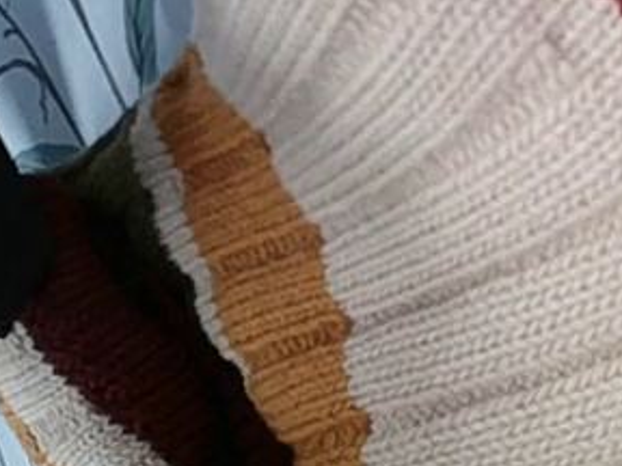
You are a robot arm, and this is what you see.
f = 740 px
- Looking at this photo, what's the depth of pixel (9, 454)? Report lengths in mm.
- The distance from the camera to pixel (9, 454) is 187 mm.
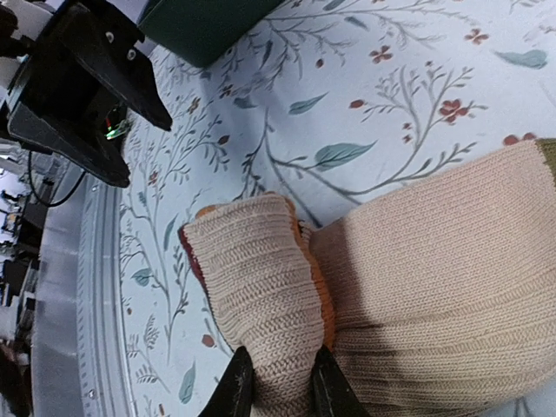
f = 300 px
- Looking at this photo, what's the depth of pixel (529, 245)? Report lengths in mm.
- The distance from the camera to pixel (529, 245) is 72 mm.
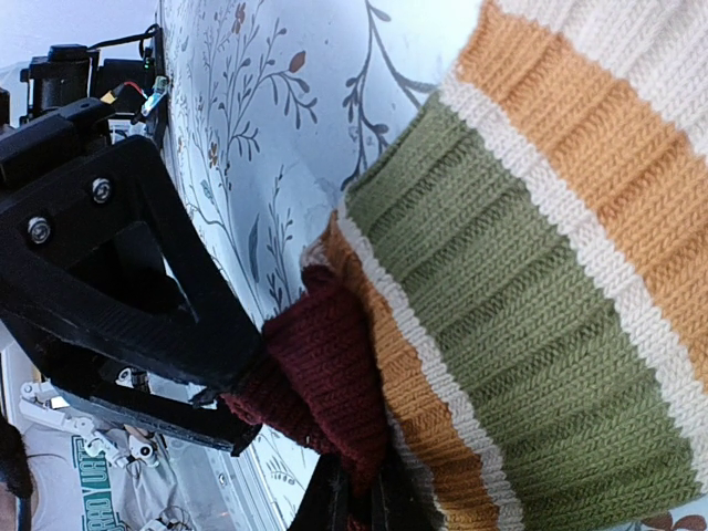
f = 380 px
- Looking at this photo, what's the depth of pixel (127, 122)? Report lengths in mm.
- The distance from the camera to pixel (127, 122) is 326 mm.
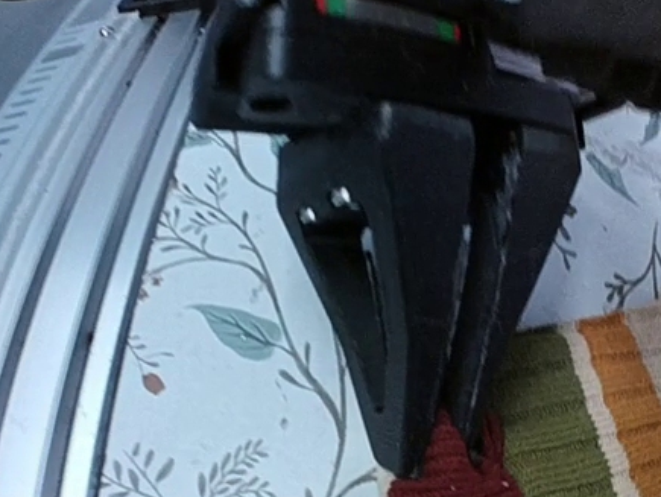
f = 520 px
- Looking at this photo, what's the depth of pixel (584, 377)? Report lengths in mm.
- The distance from the camera to pixel (584, 377) is 130 mm.
